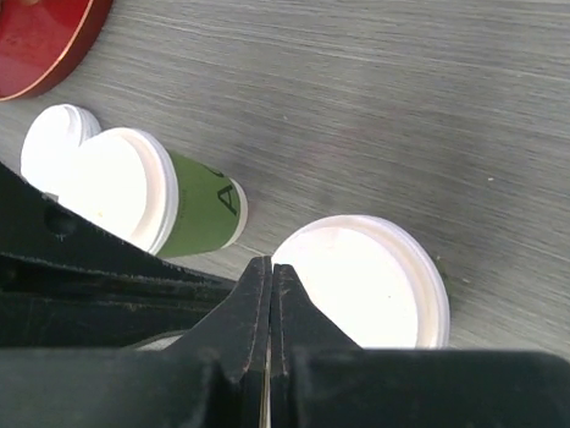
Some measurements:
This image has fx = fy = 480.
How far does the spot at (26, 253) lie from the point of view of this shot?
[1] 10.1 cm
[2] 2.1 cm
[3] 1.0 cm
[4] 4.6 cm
1
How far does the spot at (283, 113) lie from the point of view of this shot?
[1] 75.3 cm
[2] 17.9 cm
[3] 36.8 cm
3
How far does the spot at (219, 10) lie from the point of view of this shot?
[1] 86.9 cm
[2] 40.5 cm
2
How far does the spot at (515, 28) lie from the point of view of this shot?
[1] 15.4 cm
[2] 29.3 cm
2
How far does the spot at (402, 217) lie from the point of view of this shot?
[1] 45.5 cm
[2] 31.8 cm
2
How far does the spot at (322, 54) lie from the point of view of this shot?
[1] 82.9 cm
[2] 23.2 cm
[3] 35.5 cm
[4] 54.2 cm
3
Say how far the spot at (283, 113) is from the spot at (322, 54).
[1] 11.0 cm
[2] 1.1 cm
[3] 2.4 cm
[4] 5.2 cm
4
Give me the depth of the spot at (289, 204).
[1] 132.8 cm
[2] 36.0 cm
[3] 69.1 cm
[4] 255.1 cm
2
